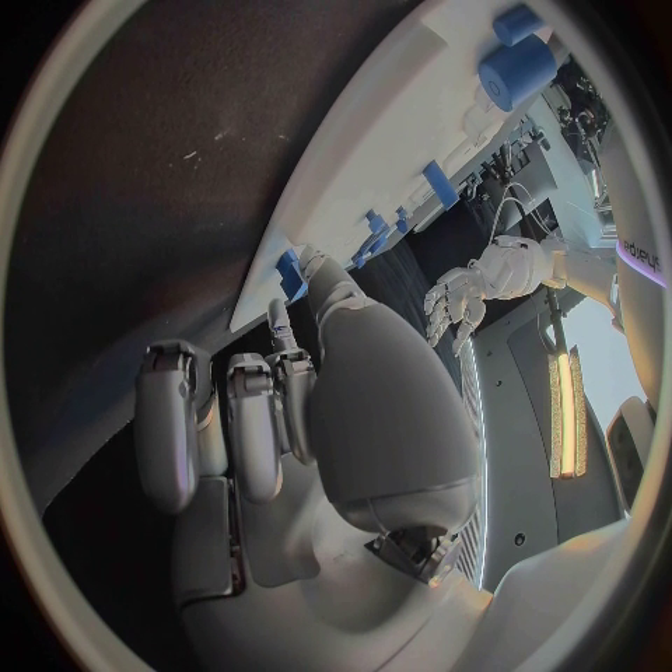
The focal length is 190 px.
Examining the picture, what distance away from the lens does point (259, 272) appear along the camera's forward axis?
0.410ft

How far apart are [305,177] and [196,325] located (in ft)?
0.360

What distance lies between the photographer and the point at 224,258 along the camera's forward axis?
93 millimetres

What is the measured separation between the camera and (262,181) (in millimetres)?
71

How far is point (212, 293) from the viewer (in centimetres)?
10.7

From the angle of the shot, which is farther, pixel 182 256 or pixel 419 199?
pixel 419 199

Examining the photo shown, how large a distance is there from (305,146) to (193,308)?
99mm

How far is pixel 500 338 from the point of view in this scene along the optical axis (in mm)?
2002

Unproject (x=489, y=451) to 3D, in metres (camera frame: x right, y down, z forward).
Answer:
(1.479, 0.860, 1.269)

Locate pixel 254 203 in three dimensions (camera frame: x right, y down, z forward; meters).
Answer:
(-0.037, -0.051, 0.079)

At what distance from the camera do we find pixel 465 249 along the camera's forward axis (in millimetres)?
2037

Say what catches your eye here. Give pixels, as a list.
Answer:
- board (422, 100)

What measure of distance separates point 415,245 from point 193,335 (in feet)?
9.521

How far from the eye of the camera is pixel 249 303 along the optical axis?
0.157 metres

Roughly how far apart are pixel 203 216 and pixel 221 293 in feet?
0.205

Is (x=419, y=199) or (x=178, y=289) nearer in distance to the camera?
(x=178, y=289)

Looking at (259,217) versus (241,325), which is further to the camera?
(241,325)

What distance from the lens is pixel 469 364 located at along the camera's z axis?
7.521 ft
